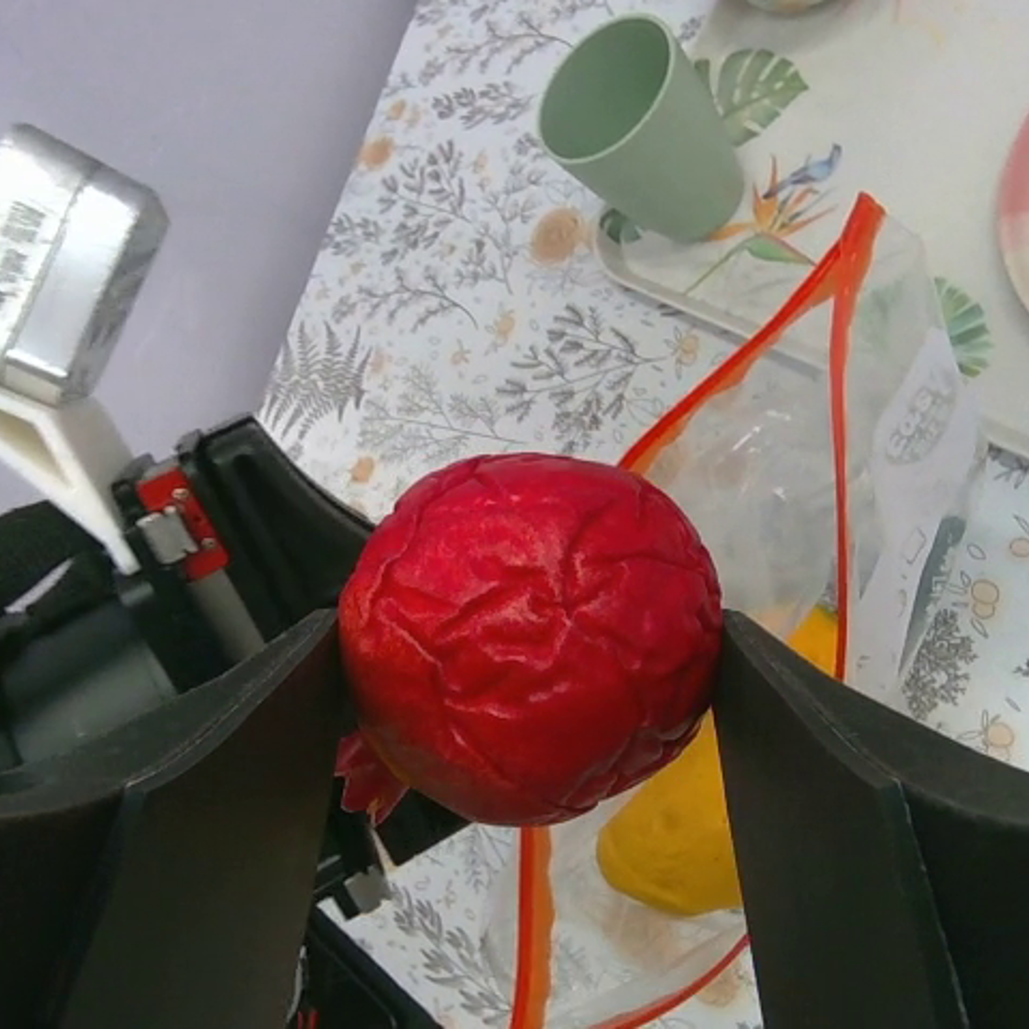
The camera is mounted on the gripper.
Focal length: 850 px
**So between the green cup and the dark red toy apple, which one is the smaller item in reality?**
The dark red toy apple.

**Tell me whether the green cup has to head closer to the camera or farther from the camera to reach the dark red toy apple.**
Closer.

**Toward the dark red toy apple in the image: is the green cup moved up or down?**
Down.

